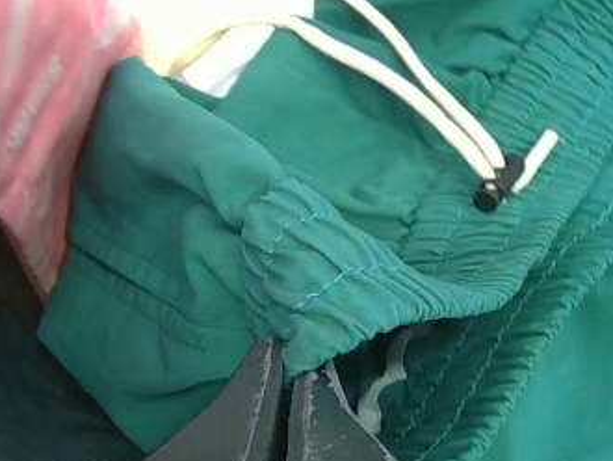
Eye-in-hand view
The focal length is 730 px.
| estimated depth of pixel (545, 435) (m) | 0.237 |
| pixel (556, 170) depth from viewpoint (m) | 0.243 |
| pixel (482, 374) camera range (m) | 0.213 |
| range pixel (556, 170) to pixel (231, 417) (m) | 0.177 |
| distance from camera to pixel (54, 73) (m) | 0.202 |
